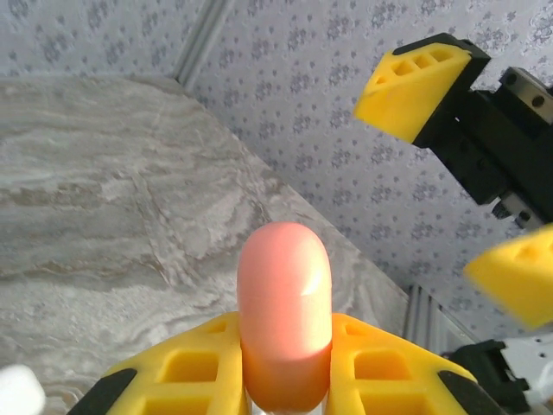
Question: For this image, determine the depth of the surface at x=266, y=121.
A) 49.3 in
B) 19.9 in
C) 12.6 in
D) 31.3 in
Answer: D

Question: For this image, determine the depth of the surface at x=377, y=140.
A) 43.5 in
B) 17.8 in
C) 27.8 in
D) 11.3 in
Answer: C

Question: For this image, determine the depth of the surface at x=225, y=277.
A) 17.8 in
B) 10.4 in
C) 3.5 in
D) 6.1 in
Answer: A

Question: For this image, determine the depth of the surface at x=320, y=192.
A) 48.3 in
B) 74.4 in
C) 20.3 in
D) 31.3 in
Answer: D

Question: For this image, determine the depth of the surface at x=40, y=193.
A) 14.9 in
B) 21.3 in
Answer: A

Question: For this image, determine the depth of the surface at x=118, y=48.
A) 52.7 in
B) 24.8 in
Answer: B

